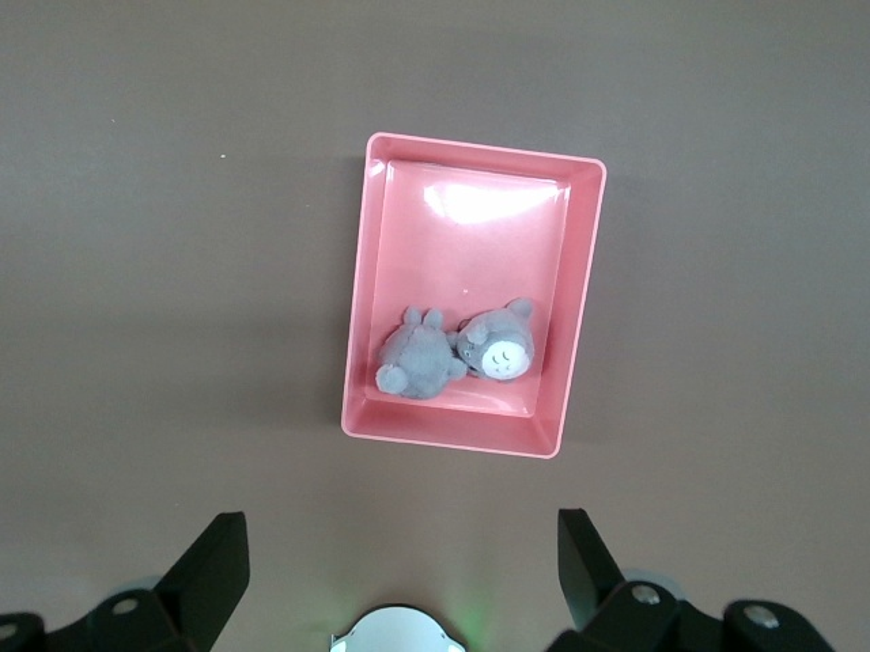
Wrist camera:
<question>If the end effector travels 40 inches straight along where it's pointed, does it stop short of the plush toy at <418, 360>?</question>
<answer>No.</answer>
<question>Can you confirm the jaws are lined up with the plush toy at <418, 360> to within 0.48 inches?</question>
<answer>No.</answer>
